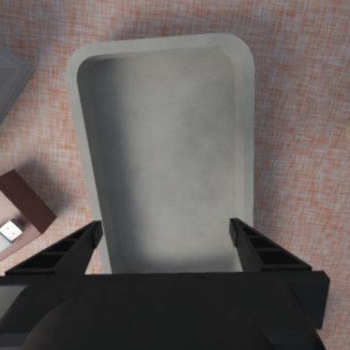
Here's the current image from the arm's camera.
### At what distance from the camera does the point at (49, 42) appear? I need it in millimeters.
187 mm.

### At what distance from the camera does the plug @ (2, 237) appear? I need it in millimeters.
195 mm.

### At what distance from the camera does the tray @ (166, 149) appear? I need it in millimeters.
210 mm.

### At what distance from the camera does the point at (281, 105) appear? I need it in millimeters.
203 mm.

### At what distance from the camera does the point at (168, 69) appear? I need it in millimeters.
191 mm.

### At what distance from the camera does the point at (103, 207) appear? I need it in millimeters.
205 mm.

